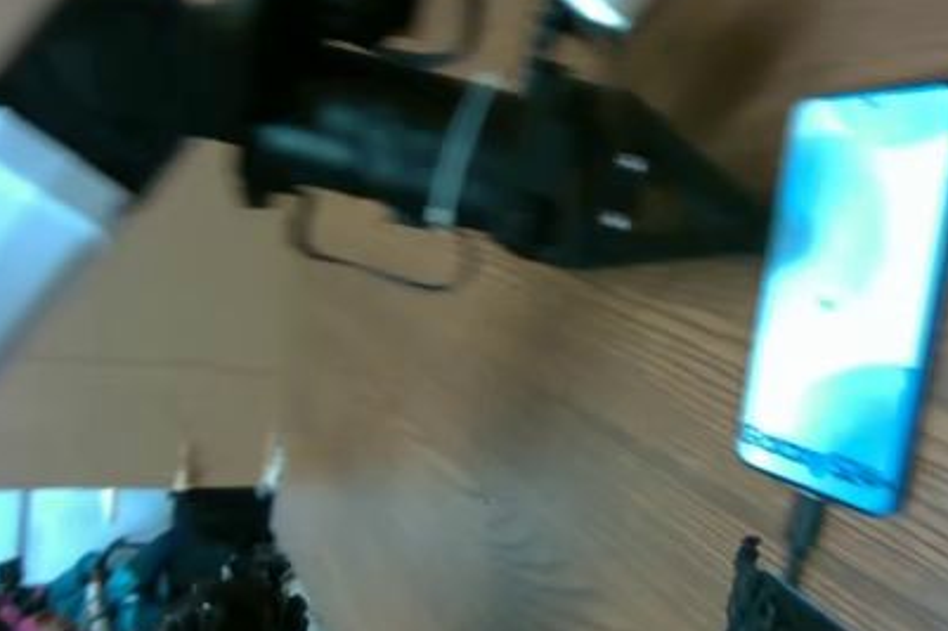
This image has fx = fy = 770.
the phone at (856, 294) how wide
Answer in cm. 7.3 cm
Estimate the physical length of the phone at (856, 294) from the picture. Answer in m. 0.157 m
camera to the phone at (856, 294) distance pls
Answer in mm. 290 mm
